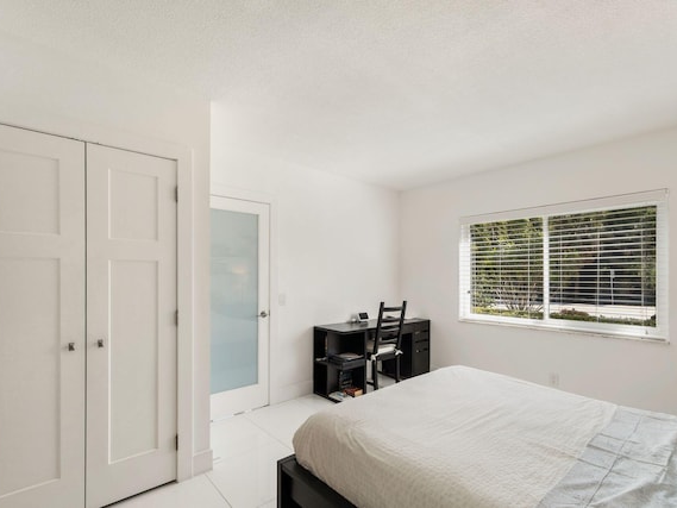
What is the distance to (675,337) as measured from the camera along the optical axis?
9.08ft

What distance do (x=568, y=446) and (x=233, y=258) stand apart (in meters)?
2.84

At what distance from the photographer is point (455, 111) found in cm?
256

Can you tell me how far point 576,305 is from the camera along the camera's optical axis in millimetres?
3375

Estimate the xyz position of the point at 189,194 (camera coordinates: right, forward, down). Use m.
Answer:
(-0.96, 2.36, -0.39)

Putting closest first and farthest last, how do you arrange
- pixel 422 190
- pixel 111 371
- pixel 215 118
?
pixel 111 371 < pixel 215 118 < pixel 422 190

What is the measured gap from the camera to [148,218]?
2.21m

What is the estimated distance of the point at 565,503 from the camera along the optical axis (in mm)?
1131

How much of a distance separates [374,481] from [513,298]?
3041mm

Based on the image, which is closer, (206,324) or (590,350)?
(206,324)

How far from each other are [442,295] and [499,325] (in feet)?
2.51

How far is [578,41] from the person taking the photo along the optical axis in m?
1.77

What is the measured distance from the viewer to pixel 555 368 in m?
3.40

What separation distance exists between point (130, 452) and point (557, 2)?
314 centimetres

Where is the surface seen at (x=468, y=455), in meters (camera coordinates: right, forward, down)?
(0.51, 1.40, 0.78)

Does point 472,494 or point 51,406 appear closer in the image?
point 472,494

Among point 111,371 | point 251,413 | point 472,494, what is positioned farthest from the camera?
point 251,413

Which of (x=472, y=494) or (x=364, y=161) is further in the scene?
(x=364, y=161)

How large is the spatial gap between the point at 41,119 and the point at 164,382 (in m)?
1.59

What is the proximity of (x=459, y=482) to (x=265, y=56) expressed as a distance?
7.04 feet

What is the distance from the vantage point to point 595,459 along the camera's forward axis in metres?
1.39

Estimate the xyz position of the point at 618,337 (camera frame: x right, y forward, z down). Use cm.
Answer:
(239, 303, 71)

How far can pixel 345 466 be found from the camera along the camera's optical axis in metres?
1.53
